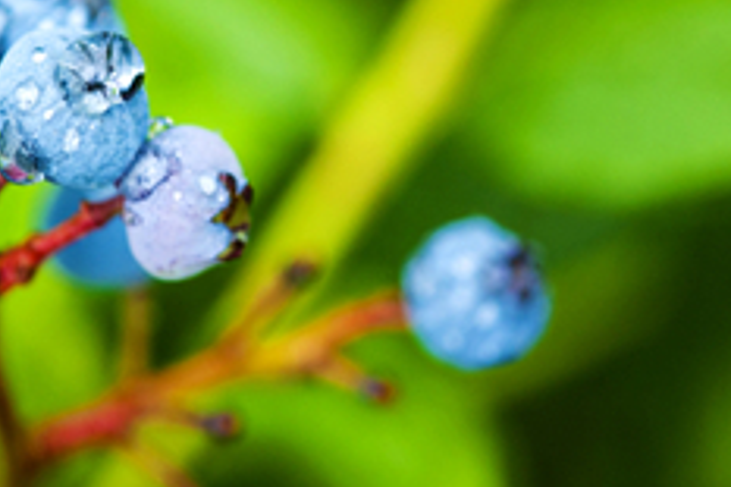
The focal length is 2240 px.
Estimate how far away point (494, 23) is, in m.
0.231
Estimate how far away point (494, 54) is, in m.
0.230
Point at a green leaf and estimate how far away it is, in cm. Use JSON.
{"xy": [698, 64], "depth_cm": 21.5}
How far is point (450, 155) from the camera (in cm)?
23.6
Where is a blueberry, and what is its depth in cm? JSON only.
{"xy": [70, 108], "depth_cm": 13.5}
